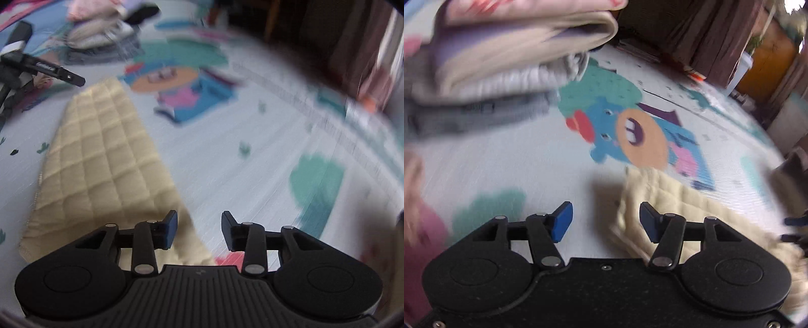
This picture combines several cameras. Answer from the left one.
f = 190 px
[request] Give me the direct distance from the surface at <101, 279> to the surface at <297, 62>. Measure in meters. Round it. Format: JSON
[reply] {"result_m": 0.92}
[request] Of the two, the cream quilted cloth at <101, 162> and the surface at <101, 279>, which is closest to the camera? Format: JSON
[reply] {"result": "surface at <101, 279>"}
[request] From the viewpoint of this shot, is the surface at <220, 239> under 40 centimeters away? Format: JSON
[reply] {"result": true}
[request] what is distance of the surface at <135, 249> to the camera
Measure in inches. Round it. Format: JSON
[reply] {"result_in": 3}
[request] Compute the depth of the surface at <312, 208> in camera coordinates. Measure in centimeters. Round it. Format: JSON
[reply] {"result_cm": 22}
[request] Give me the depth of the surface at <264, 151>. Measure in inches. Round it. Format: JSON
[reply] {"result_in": 11}
